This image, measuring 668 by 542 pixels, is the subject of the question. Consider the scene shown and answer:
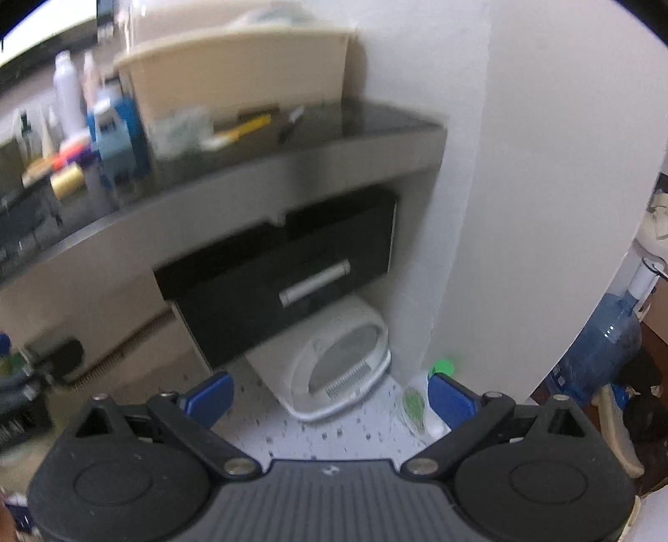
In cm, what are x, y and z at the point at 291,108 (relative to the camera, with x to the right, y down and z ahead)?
(-7.0, -32.7, 45.0)

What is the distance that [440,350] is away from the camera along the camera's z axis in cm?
70.2

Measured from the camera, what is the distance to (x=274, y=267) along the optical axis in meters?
0.477

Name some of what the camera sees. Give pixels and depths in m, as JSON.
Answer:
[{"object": "wall", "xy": [522, 208], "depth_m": 0.390}, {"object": "black drawer", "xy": [288, 267], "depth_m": 0.496}, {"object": "dark countertop", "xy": [368, 121], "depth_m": 0.395}, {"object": "green-capped bottle", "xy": [418, 400], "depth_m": 0.728}, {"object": "silver bar handle", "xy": [314, 283], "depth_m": 0.512}, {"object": "white litter box", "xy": [340, 361], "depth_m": 0.743}]

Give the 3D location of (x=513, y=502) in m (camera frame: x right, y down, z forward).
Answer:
(0.035, 0.039, 0.044)

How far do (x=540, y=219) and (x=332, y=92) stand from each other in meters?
0.427

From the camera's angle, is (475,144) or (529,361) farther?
(529,361)

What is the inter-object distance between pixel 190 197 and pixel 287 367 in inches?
18.82

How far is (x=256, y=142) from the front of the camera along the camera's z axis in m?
0.316

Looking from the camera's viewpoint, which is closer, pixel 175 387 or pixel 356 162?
pixel 356 162

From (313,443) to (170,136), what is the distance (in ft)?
2.586

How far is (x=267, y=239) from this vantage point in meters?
0.472

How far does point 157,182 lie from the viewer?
0.820 ft

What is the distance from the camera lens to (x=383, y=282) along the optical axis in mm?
772

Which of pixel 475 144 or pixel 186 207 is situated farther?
pixel 475 144

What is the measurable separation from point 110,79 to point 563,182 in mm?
834

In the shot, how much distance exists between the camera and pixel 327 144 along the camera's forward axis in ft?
1.040

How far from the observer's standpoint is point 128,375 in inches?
34.25
